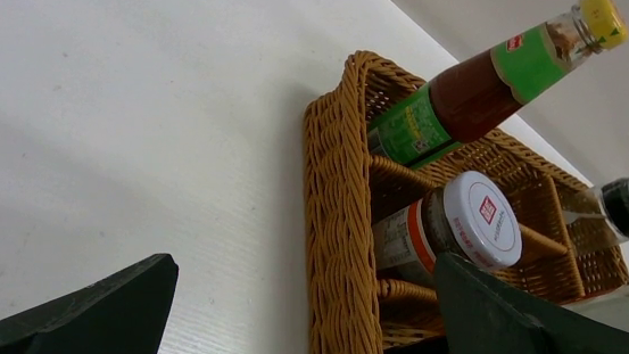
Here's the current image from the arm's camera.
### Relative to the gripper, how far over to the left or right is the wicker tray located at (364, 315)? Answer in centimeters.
right 3.0 cm

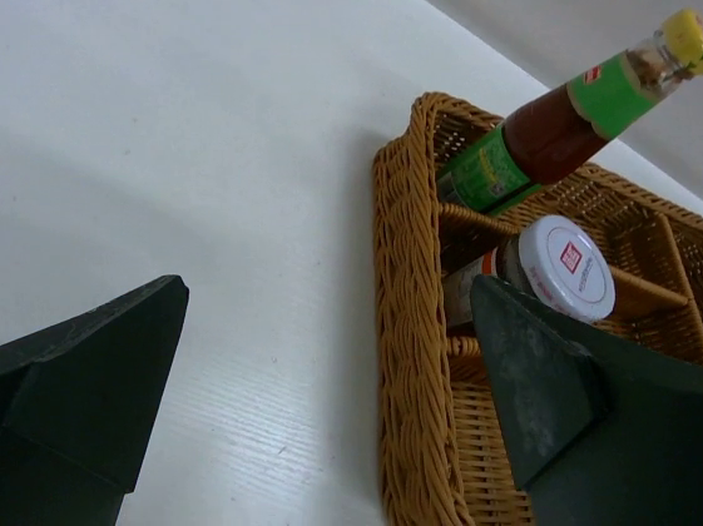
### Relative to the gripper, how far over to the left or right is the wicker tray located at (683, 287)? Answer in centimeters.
right 28.5 cm

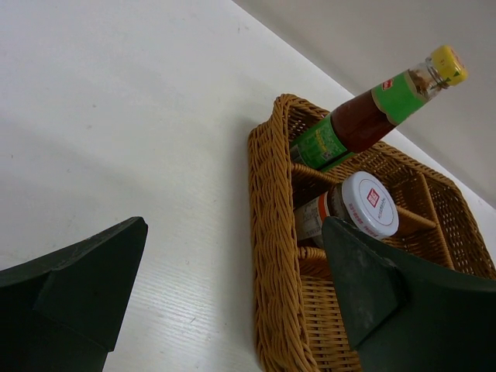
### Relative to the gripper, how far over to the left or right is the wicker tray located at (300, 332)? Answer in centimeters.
right 4.6 cm

